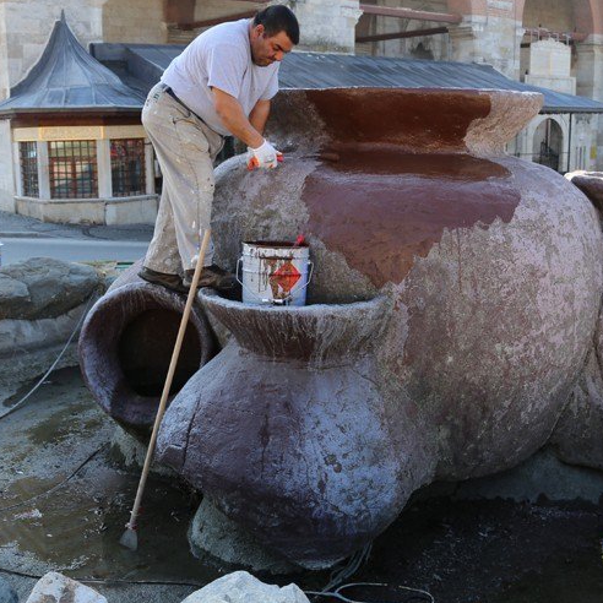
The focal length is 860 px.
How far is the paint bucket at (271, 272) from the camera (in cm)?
358.6
